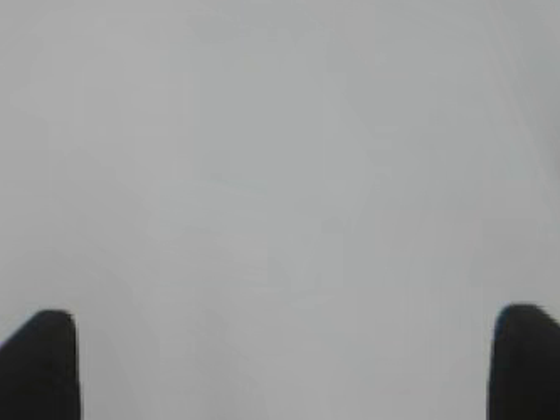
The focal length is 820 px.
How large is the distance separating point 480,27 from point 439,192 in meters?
0.172

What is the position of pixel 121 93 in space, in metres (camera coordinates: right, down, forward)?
(-0.101, -0.074, 0.521)

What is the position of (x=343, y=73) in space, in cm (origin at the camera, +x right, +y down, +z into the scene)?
(4.2, -9.1, 54.2)

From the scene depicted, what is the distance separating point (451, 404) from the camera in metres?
0.383

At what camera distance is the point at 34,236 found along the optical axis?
439mm

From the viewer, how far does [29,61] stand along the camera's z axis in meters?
0.539

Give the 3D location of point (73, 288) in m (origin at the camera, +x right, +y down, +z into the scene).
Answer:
(-0.103, 0.039, 0.417)

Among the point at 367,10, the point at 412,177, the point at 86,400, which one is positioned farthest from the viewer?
the point at 367,10

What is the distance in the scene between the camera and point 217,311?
0.411 meters

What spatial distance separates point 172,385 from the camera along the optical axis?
383 mm

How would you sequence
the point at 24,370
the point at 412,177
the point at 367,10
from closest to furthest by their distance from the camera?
the point at 24,370 < the point at 412,177 < the point at 367,10

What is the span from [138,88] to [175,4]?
0.100 m

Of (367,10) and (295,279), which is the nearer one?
(295,279)

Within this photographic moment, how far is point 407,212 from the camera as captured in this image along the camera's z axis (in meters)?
0.460

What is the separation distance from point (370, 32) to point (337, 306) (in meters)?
0.238

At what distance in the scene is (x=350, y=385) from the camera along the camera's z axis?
386 mm

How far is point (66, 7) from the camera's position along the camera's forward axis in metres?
0.584

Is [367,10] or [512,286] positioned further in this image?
[367,10]

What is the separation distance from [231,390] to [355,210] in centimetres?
12.8

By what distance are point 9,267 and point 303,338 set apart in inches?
6.04

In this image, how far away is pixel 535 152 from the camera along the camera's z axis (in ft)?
1.630

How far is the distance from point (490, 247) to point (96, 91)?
0.259 meters

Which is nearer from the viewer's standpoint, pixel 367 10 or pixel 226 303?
pixel 226 303
